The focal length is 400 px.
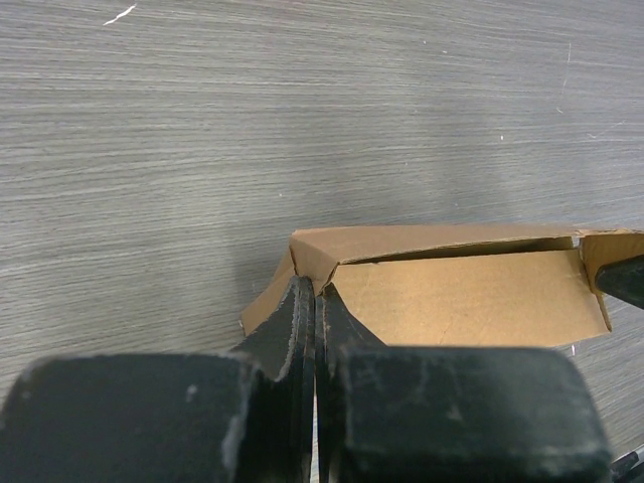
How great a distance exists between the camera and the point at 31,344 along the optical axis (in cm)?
19.1

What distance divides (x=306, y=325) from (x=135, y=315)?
0.149 metres

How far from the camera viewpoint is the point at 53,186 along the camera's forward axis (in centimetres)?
20.8

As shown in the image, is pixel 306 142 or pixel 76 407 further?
pixel 306 142

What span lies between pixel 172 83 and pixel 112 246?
0.108 metres

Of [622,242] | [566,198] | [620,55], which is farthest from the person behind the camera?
[620,55]

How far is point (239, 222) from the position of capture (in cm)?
24.4

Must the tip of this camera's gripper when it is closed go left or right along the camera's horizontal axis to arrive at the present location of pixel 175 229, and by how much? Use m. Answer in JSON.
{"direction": "left", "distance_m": 0.082}

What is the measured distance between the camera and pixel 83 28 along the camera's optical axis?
0.753 feet

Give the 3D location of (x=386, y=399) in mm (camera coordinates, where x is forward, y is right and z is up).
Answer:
(32, 5, -13)

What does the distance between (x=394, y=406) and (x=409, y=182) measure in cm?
28.2

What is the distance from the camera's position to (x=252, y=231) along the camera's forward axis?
246 mm

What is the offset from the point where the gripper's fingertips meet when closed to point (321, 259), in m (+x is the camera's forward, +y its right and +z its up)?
(-0.007, 0.003, 0.013)

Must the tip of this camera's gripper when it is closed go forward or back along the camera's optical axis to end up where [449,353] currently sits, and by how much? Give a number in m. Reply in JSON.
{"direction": "back", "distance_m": 0.114}

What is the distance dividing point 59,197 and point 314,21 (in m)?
0.215

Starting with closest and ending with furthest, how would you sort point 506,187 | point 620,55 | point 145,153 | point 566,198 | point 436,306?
point 436,306 → point 145,153 → point 506,187 → point 566,198 → point 620,55

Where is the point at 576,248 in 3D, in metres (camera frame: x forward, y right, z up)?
(0.223, 0.144, -0.003)

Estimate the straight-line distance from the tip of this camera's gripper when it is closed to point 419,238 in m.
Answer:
0.053

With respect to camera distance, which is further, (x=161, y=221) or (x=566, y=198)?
(x=566, y=198)

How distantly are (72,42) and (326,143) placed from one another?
0.163 meters

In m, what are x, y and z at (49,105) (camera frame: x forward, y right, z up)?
(0.215, -0.150, 0.076)

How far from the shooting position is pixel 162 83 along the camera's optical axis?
9.52 inches

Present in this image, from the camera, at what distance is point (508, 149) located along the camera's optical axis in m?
0.352

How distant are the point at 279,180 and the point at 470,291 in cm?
13.9

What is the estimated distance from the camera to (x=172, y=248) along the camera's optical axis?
0.226 metres

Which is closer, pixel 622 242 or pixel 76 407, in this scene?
pixel 76 407

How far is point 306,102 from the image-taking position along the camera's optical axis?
279mm
